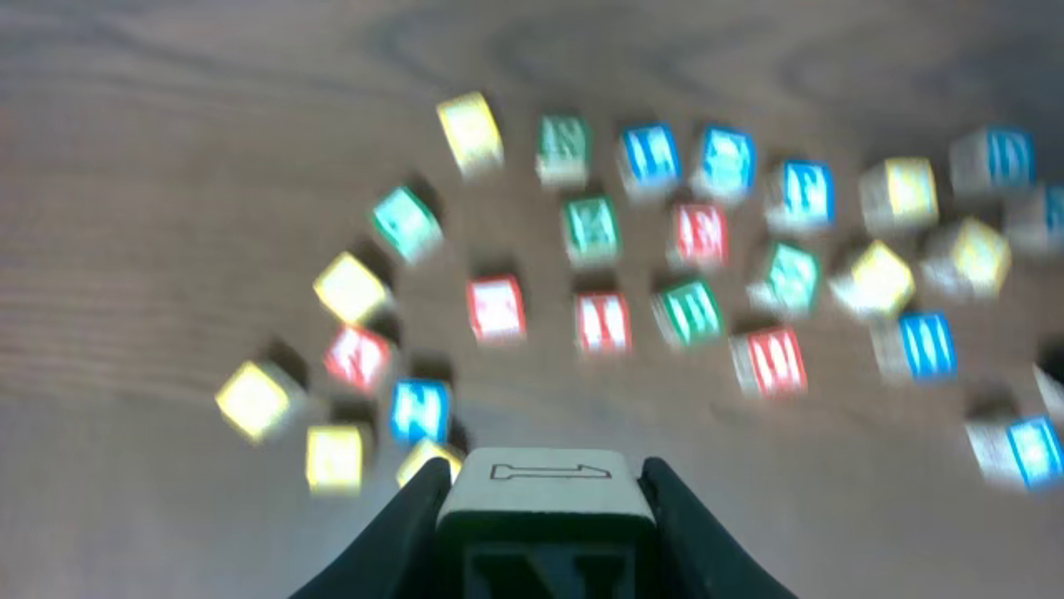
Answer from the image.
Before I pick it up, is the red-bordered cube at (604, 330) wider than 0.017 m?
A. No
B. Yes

B

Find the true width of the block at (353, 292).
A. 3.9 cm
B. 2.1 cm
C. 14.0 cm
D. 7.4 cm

A

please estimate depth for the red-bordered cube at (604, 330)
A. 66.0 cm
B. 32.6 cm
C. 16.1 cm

B

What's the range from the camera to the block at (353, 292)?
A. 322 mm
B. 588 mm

A

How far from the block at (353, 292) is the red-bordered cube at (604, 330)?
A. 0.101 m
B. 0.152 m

B

